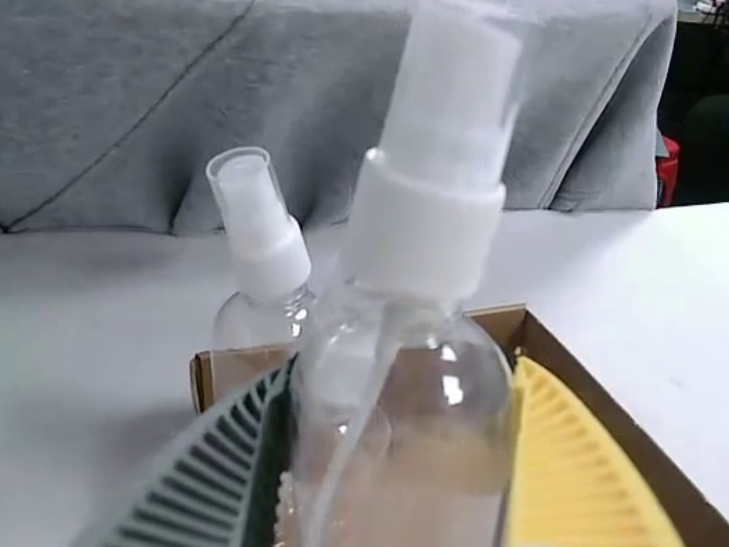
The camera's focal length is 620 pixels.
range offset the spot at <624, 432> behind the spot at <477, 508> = 5.8 in
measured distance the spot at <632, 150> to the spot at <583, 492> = 15.4 in
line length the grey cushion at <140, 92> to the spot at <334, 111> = 3.6 in
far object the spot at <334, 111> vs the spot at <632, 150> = The spot at <632, 150>
